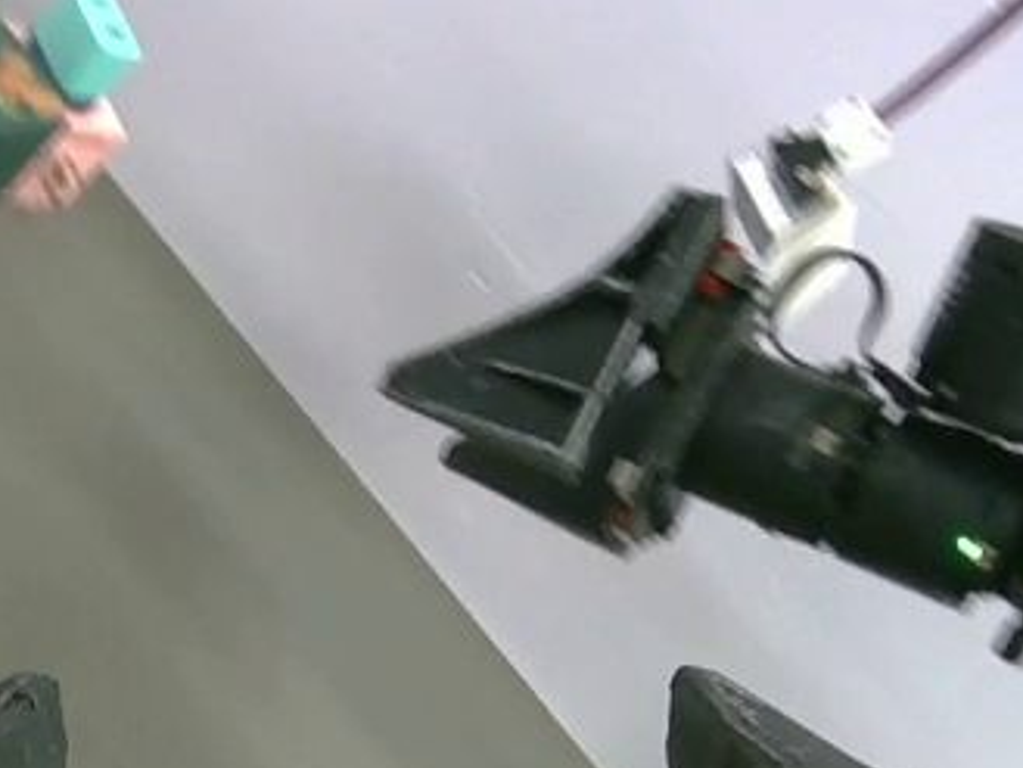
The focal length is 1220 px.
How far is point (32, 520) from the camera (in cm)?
52.1
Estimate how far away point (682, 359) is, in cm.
41.2
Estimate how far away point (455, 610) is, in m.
0.730
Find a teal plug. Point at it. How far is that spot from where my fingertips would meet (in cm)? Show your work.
Where the fingertips would meet: at (359, 699), depth ≈ 14.9 cm
Teal plug: at (82, 35), depth ≈ 54.5 cm
Ahead = object depth − fingertip depth = 54.5 − 14.9 = 39.6 cm
Right of the fingertips ≈ -12.2 cm
Down from the fingertips ≈ -24.8 cm
Total distance = √(ahead² + right² + down²) = √(39.6² + (-12.2)² + (-24.8)²) = 48.3 cm
